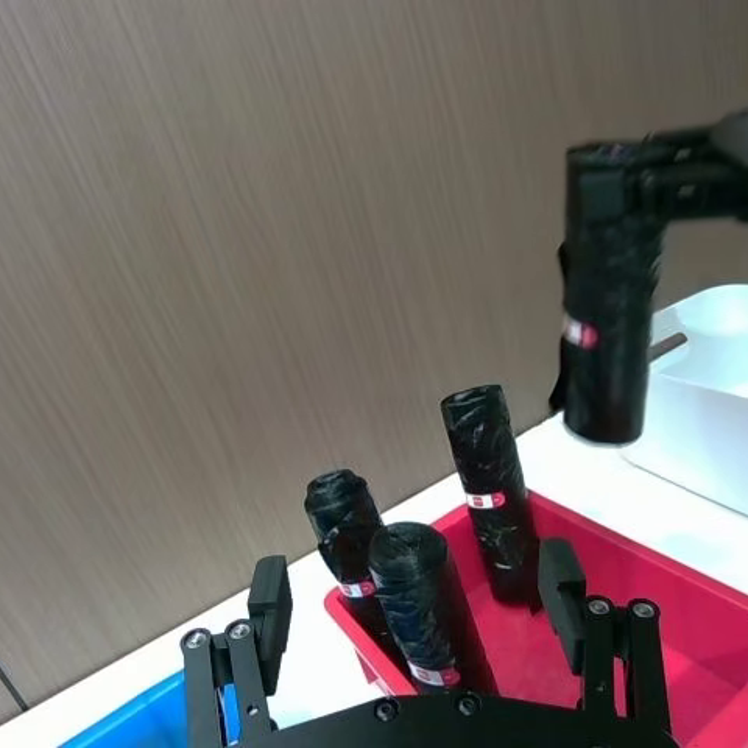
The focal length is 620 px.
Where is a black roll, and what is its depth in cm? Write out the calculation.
Pixel: (419, 591)
Endpoints: (390, 628), (466, 600)
Size in pixels = sqrt((466 - 390)^2 + (628 - 600)^2) = 81 px
True size ≈ 4.1 cm
Distance = focal length * true size / size in pixels = 620 * 4.1 / 81 = 31.4 cm
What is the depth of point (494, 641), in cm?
43.9
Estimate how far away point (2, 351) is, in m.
0.46
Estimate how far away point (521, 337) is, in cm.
68.2
